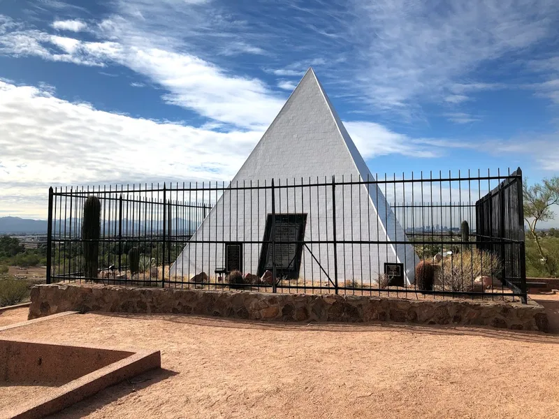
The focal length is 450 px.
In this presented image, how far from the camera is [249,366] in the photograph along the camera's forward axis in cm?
526

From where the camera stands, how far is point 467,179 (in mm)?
7305

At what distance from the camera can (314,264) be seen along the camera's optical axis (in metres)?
11.9

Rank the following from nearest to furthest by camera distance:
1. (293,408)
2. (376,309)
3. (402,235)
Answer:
(293,408)
(376,309)
(402,235)

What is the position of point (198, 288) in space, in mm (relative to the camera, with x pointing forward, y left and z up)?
(8930, 1612, -1584)

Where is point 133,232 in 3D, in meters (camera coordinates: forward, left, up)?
(11.04, 3.62, -0.58)

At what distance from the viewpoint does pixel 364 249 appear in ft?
39.3

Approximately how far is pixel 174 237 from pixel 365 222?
22.6 ft

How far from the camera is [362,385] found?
451 cm

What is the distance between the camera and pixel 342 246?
40.9ft

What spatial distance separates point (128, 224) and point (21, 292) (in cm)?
844

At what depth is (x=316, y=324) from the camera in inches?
299

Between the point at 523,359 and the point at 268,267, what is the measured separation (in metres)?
7.34

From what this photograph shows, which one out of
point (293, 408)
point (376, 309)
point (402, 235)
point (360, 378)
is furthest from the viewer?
point (402, 235)

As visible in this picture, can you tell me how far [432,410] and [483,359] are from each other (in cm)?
181

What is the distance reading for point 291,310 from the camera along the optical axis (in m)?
7.86

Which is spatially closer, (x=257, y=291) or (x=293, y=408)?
(x=293, y=408)

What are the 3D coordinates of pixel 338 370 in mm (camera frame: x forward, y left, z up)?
(5043, -666, -1817)

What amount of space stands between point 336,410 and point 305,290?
479 cm

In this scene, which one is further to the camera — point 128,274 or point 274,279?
point 128,274

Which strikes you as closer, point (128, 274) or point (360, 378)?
point (360, 378)

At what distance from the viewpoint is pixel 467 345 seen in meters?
5.99

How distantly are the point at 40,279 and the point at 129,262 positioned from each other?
1945 cm
